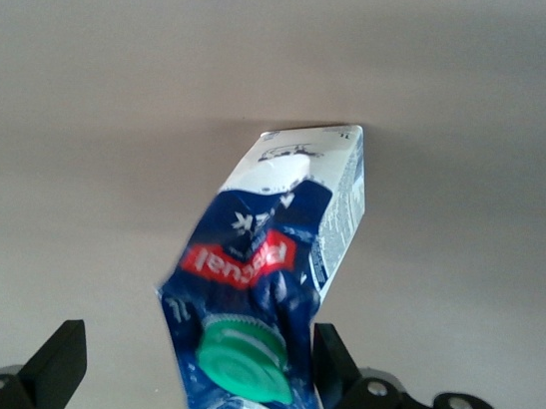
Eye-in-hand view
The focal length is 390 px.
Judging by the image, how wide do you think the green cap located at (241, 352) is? About 3.3 cm
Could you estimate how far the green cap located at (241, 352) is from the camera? About 14.1 cm
